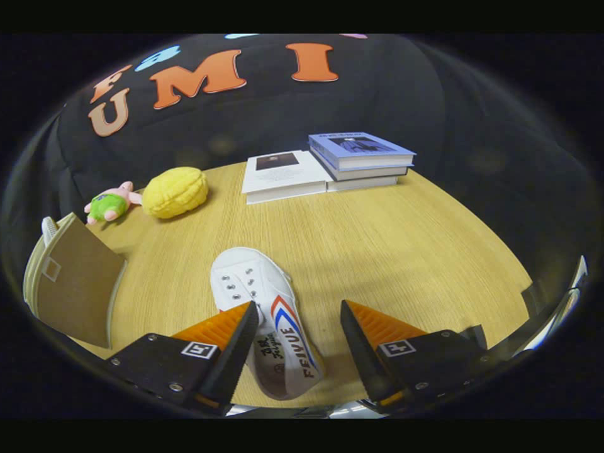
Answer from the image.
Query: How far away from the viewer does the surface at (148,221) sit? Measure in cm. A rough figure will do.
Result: 40 centimeters
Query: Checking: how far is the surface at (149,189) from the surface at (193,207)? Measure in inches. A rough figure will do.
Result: 4 inches
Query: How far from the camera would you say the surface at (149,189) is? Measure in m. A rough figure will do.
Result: 0.34 meters
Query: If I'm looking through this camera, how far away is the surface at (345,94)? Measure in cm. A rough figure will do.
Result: 61 centimeters
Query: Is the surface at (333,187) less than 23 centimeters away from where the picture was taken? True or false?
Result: False
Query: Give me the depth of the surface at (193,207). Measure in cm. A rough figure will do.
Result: 40 centimeters
